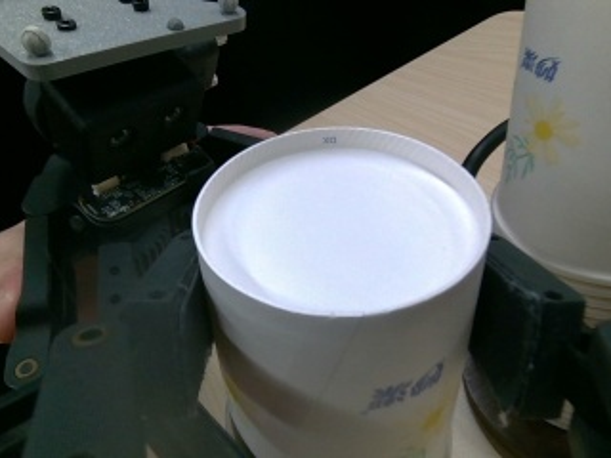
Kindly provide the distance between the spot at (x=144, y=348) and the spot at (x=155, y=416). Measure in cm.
around 1.4 centimetres
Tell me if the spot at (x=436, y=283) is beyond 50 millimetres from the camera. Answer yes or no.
yes
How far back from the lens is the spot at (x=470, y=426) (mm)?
around 206 millimetres
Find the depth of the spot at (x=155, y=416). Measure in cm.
around 7.4 centimetres
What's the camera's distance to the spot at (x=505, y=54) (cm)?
around 47.0 centimetres
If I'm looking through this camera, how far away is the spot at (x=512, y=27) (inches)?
around 20.1 inches
